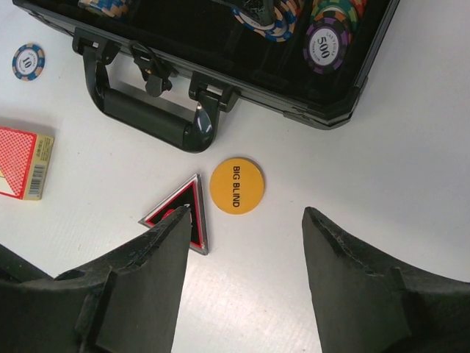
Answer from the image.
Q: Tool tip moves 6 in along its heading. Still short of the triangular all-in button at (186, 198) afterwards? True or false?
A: false
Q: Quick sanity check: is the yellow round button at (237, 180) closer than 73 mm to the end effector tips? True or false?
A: false
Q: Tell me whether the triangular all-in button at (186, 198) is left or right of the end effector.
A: I'm going with left.
